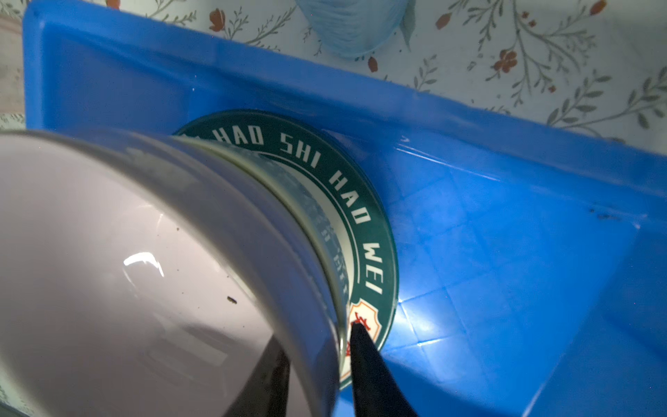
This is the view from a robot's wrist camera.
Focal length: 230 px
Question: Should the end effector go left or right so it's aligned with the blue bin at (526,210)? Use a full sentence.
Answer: Horizontally, the blue bin at (526,210) is offset from the gripper to the right.

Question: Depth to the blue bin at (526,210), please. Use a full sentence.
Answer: The blue bin at (526,210) appears at a camera distance of 6.2 in.

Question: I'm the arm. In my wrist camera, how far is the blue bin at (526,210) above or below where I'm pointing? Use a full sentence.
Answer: The up/down move of the end effector in its own frame that lines it up with the blue bin at (526,210) is 0.5 in up.

